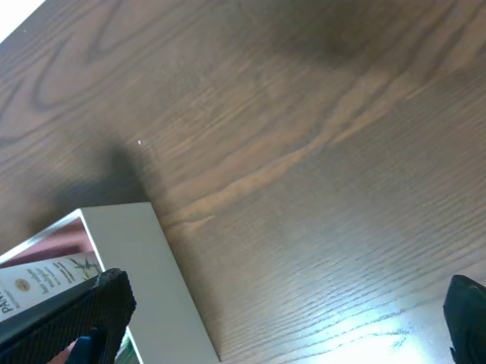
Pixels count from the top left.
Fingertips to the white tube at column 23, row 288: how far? Estimated at 246 mm.
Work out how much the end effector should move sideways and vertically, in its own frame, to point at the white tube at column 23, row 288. You'd move 193 mm to the left and 102 mm down.
